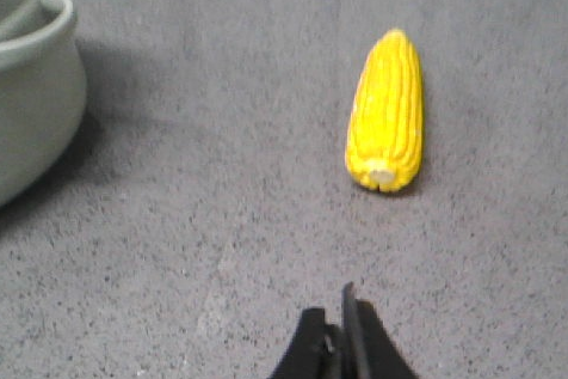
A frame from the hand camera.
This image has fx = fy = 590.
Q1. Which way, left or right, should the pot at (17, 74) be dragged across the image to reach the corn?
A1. right

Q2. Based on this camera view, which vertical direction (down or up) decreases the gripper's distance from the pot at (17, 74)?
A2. up

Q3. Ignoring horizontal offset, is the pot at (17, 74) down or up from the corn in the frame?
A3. up

